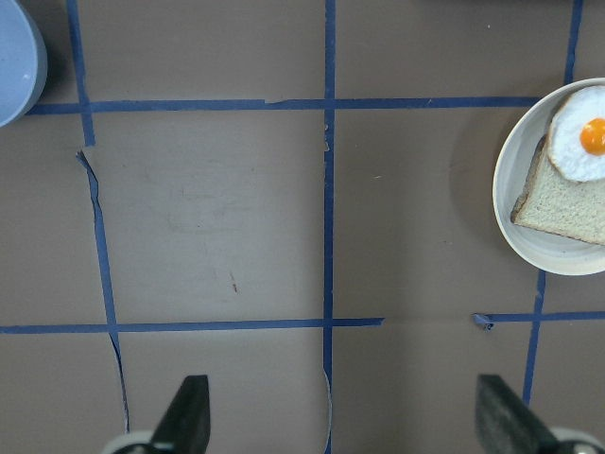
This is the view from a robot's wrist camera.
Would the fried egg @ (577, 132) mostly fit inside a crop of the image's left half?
no

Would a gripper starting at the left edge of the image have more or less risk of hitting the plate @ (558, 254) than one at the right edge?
less

